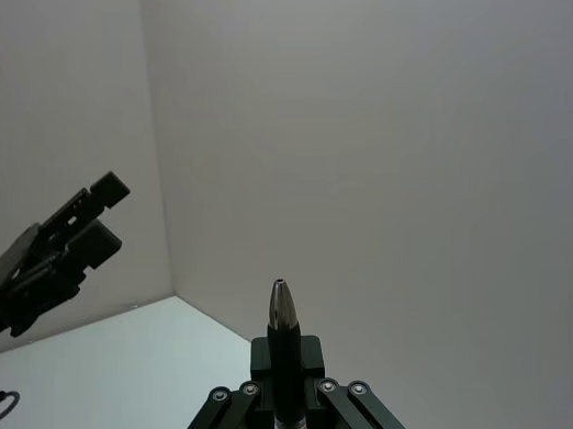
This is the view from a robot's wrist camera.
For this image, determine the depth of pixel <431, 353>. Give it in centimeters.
Around 46.2 centimeters.

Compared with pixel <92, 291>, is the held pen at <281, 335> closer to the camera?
yes

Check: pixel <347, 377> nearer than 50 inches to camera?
yes

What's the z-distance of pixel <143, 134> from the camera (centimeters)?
About 85.1 centimeters.

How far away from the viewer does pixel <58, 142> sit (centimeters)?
That's 75.3 centimeters.

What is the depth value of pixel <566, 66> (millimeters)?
Maybe 305 millimeters.

